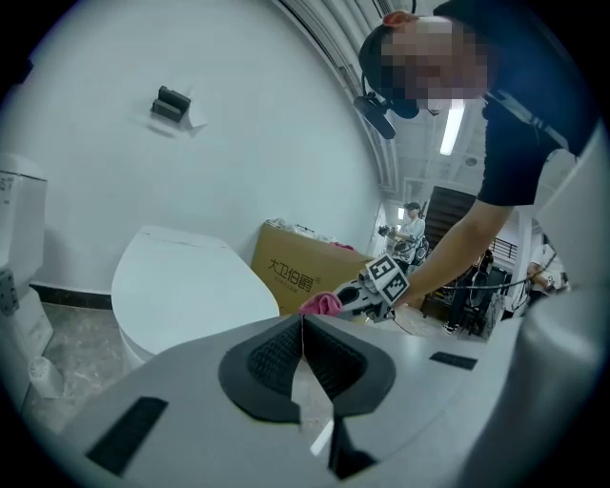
What's the distance to the point at (197, 261) from the camera position?
A) 37 cm B) 19 cm

A

Where along the depth axis is the point at (426, 317), counting from the camera?
A) 104 cm B) 55 cm C) 199 cm

C

The point at (397, 170) is how far from the camera?
A) 54 cm B) 117 cm C) 25 cm D) 251 cm

D

What distance is the point at (297, 130) from the camera at?
A) 52 cm B) 28 cm C) 100 cm

C

which of the point at (209, 126) and the point at (194, 315) does the camera see from farther away
A) the point at (209, 126) B) the point at (194, 315)

A

Checking: how far is the point at (253, 205) from my camera right now?
A) 93 cm B) 604 cm C) 323 cm D) 173 cm

A

